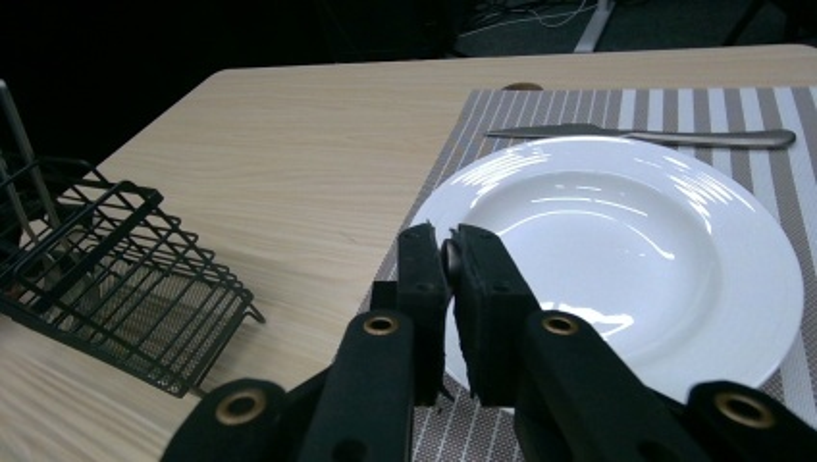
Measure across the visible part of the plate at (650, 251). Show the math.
Actual span ≈ 20.1 cm
Edges: (500, 152), (787, 350)
Span in the image = √((787 − 500)² + (350 − 152)²) = 349 px
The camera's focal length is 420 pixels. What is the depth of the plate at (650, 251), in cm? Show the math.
Distance = focal length × actual span / span in the image = 420 × 20.1 / 349 = 24.2 cm
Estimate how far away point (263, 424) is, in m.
0.053
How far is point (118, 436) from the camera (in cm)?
28.3
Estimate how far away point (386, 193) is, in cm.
38.3
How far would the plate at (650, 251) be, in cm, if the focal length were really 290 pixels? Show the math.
Distance = focal length × actual span / span in the image = 290 × 20.1 / 349 = 16.7 cm
